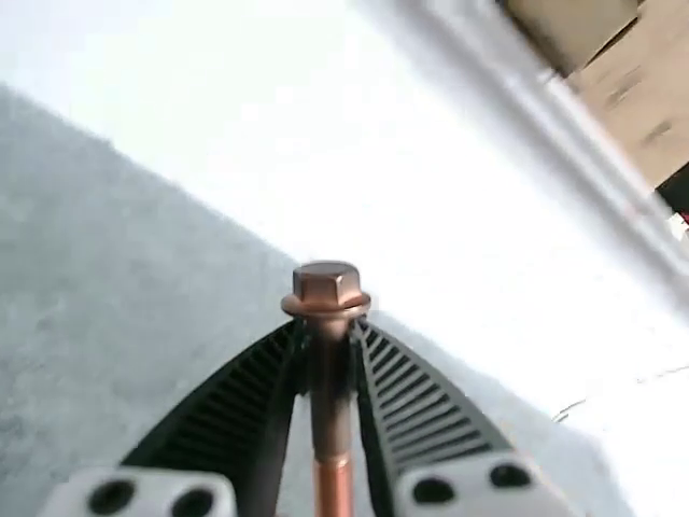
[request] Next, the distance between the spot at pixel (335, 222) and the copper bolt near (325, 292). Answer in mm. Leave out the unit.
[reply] 378
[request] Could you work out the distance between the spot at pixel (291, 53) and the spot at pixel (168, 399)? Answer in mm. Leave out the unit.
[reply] 278
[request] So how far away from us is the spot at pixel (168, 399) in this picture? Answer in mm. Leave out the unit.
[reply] 255
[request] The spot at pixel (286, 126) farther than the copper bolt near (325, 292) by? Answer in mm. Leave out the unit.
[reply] 313
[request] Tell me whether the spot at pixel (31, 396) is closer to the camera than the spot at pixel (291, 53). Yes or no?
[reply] yes
